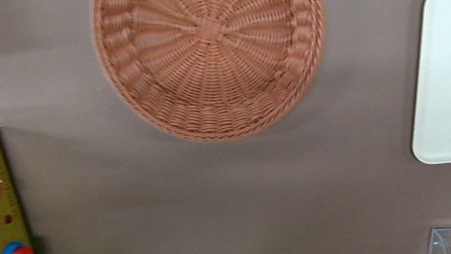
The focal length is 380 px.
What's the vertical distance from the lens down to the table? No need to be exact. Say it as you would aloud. five hundred forty-four millimetres
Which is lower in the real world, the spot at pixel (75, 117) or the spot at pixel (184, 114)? the spot at pixel (75, 117)
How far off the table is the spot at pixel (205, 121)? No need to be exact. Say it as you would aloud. thirty-six millimetres
